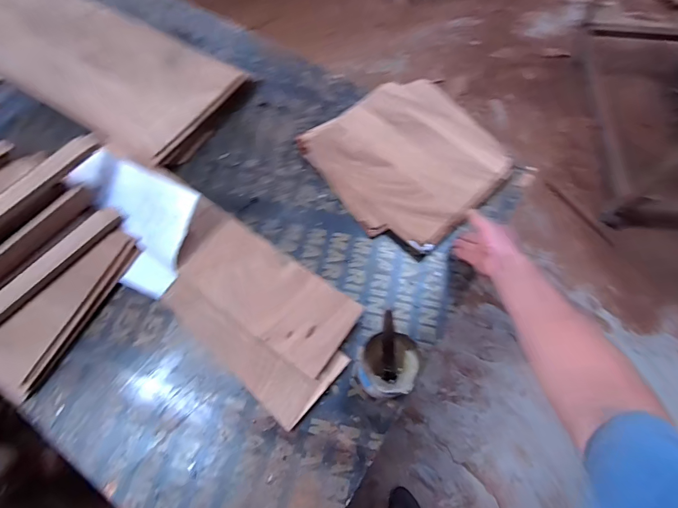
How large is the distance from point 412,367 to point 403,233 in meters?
0.254

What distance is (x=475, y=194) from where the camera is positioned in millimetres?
700

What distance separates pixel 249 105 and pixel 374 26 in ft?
5.819

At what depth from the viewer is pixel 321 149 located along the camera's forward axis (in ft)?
2.416

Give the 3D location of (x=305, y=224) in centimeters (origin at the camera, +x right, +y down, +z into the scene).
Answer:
(-6.7, -5.9, 71.7)

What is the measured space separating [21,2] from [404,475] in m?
1.705

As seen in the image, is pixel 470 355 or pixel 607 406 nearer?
pixel 607 406

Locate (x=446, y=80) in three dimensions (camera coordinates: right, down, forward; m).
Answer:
(0.609, -0.982, 2.042)

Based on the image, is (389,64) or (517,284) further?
(389,64)

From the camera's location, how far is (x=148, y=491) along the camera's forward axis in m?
0.509

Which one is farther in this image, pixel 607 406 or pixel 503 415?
pixel 503 415

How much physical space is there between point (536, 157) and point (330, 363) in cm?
173.6

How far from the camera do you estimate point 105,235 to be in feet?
2.235

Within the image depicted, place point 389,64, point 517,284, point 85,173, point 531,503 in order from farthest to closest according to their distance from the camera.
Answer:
point 389,64, point 531,503, point 85,173, point 517,284

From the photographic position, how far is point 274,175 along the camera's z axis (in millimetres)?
759

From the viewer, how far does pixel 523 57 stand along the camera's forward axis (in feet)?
6.554

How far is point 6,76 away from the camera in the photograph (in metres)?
0.827

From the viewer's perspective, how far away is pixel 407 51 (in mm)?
2251

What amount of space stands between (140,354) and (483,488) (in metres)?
1.110

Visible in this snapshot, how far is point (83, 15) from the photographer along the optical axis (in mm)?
911

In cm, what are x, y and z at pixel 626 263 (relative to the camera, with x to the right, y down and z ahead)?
(118.5, 4.0, 148.5)

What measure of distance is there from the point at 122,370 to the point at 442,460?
1.036 metres

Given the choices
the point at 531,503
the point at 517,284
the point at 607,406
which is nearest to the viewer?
the point at 607,406
